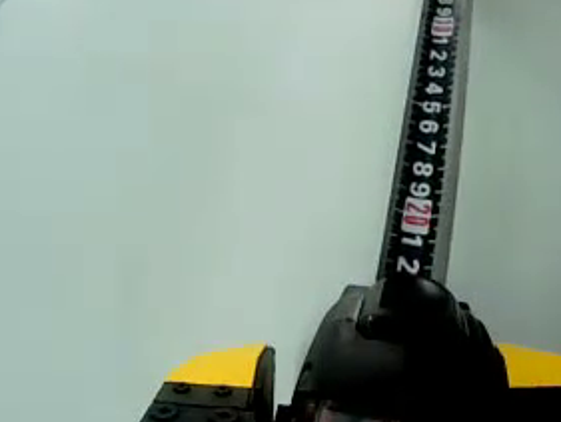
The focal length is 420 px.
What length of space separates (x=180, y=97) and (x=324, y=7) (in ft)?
0.317

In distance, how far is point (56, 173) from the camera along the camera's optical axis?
21.9 centimetres

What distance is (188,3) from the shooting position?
249mm

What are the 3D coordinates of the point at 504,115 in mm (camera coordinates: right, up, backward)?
(105, 45, -175)

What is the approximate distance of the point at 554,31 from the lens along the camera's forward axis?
7.33 inches

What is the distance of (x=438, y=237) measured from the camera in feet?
0.512

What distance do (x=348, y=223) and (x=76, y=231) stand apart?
0.138m

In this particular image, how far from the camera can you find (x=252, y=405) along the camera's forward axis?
8.6cm

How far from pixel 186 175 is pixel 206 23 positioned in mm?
102

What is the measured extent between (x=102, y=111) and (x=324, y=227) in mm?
148

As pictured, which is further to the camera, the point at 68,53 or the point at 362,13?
the point at 68,53

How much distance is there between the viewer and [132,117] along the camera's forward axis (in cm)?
22.1

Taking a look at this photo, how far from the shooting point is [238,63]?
0.219 meters

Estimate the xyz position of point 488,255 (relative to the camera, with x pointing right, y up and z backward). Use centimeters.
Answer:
(8.3, -2.0, -15.6)

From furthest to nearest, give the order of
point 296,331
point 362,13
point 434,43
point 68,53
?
point 68,53
point 362,13
point 434,43
point 296,331

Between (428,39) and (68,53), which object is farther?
(68,53)

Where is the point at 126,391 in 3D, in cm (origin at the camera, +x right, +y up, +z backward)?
(-7.2, -7.9, -16.7)

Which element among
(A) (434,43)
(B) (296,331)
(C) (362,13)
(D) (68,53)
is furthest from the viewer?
(D) (68,53)

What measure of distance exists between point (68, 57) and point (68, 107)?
1.90 inches

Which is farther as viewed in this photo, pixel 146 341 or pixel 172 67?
pixel 172 67

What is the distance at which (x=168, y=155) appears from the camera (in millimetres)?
206

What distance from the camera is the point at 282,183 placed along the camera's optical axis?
18.7 cm

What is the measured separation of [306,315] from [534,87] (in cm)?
15.6
